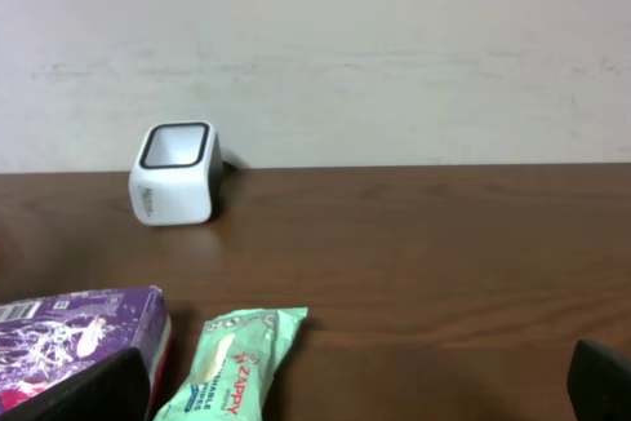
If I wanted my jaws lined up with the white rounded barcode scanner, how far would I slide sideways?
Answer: To be in line with the white rounded barcode scanner, the fingertips should slide 0.197 metres to the left.
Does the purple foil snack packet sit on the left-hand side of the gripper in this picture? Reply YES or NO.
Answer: YES
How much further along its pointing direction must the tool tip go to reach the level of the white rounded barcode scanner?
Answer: To be level with the white rounded barcode scanner, the gripper must still advance 0.388 metres.
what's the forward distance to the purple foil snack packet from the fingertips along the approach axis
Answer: Only counting the approach direction, the purple foil snack packet is forward of the fingertip plane by 0.124 metres.
